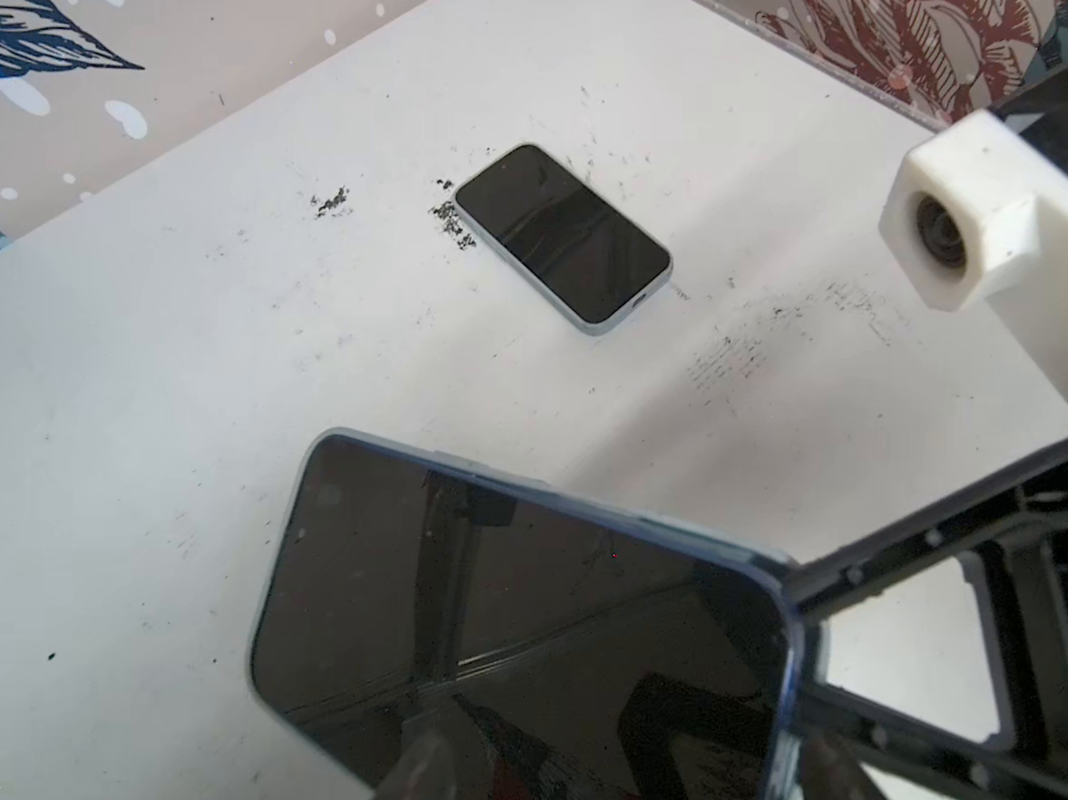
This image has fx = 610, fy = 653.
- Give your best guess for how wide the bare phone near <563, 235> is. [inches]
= 2.9
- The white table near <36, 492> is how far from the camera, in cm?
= 34.0
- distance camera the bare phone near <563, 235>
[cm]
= 39.2
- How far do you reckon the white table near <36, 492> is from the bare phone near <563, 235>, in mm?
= 328
